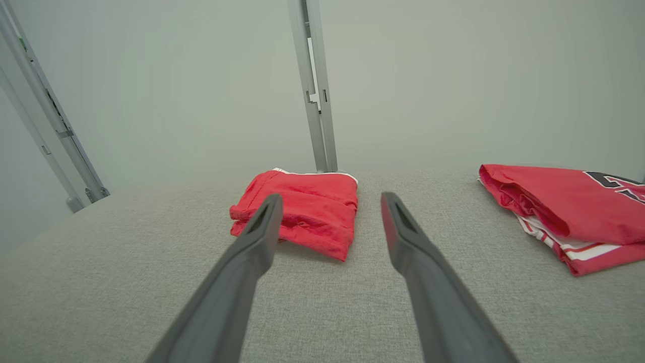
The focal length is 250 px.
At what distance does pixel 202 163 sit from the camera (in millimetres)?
934

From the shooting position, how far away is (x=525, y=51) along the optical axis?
598mm

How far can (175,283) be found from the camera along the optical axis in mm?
286

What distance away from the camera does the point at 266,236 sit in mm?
85

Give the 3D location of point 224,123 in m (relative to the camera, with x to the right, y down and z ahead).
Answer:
(-0.331, -0.194, 0.843)

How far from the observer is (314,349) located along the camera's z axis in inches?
8.08

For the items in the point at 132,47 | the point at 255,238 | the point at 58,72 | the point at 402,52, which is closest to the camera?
the point at 255,238

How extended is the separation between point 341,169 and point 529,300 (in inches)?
25.22

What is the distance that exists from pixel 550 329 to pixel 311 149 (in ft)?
2.34

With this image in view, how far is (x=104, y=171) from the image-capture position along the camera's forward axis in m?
1.04

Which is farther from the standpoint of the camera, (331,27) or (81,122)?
(81,122)

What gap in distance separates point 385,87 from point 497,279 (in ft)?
1.91

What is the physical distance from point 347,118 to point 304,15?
0.30 metres

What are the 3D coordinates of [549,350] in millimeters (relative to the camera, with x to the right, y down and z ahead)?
(172, 129, 178)

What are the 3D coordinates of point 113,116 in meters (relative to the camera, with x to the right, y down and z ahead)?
(-0.783, -0.241, 0.908)

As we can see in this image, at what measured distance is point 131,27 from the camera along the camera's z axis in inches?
29.49

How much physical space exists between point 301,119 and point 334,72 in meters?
0.18

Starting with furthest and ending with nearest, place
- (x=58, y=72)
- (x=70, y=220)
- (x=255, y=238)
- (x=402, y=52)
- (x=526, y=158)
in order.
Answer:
(x=58, y=72)
(x=526, y=158)
(x=402, y=52)
(x=70, y=220)
(x=255, y=238)

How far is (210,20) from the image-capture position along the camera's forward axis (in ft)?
2.31

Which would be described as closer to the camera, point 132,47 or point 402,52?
point 402,52

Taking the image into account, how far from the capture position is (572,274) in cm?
22.6

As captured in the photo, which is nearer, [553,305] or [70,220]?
[553,305]

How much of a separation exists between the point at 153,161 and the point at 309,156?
0.63 m
